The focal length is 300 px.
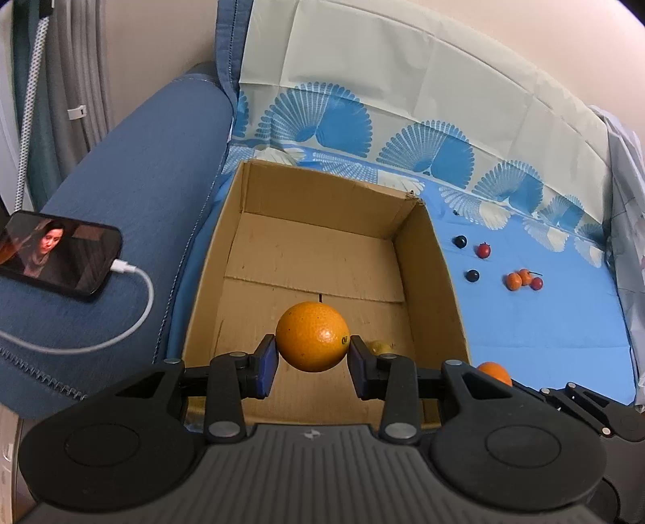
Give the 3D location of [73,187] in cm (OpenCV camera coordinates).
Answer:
(-28.1, -9.6, 25.5)

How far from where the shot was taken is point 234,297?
37.2 cm

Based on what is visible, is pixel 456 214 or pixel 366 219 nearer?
pixel 366 219

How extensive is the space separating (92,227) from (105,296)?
0.225 feet

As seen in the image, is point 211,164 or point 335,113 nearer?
point 211,164

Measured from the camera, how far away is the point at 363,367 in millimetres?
107

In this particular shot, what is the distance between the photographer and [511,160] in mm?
656

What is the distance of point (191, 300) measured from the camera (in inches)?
14.66

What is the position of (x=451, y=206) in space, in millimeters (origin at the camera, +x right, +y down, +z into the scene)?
(329, -153, 659)

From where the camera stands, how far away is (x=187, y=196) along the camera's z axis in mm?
363

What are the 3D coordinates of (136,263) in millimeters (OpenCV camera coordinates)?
(-170, -7, 250)

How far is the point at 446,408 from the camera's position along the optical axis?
7.9 cm

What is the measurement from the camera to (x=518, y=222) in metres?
0.703

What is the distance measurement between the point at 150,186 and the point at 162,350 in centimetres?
18.9

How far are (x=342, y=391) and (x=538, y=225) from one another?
811 millimetres

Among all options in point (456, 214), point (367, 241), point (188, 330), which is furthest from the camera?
point (456, 214)

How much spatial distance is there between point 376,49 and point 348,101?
0.137 meters

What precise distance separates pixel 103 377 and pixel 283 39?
0.629 meters

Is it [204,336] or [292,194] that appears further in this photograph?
[292,194]

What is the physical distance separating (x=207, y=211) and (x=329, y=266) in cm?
21.7

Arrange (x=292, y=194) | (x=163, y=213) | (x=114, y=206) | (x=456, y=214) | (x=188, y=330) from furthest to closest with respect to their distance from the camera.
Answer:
(x=456, y=214), (x=292, y=194), (x=163, y=213), (x=114, y=206), (x=188, y=330)

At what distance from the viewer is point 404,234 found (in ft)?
1.544

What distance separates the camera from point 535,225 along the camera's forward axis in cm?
72.4
